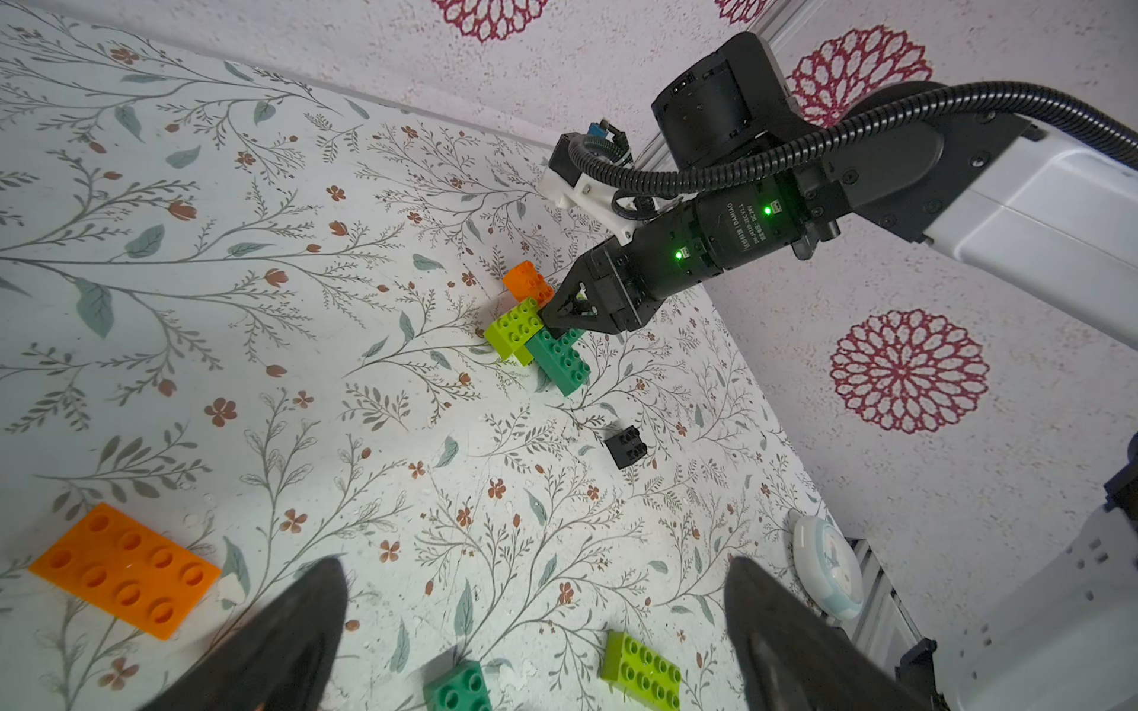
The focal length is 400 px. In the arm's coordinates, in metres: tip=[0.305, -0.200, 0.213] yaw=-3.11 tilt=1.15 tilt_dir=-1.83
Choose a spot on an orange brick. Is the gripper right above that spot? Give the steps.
Orange brick: at (112, 561)
Spot straight below the gripper: (359, 615)
Error right in the image ≈ -0.119 m
Error up in the image ≈ 0.018 m
Image right, in the arm's axes = (cos(yaw), sin(yaw)) = (cos(-3.11), sin(-3.11)) = (-1.000, -0.032)
Image up, in the arm's axes = (-sin(yaw), cos(yaw)) = (0.032, -1.000)
Move = error right * image right + error up * image up = -0.119 * (-1.000, -0.032) + 0.018 * (0.032, -1.000) = (0.120, -0.014) m
Goal = tip + move = (0.305, -0.200) + (0.120, -0.014) = (0.425, -0.214) m
Length of the move = sqrt(0.120^2 + (-0.014)^2) = 0.121 m
Lined up (within 0.02 m)? 0.121 >= 0.02, so no
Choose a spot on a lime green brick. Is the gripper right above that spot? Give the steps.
Lime green brick: at (507, 334)
Spot straight below the gripper: (359, 615)
Error right in the image ≈ 0.076 m
Error up in the image ≈ 0.210 m
Image right, in the arm's axes = (cos(yaw), sin(yaw)) = (cos(-3.11), sin(-3.11)) = (-1.000, -0.032)
Image up, in the arm's axes = (-sin(yaw), cos(yaw)) = (0.032, -1.000)
Move = error right * image right + error up * image up = 0.076 * (-1.000, -0.032) + 0.210 * (0.032, -1.000) = (-0.069, -0.212) m
Goal = tip + move = (0.305, -0.200) + (-0.069, -0.212) = (0.236, -0.412) m
Length of the move = sqrt((-0.069)^2 + (-0.212)^2) = 0.223 m
Lined up (within 0.02 m)? 0.223 >= 0.02, so no
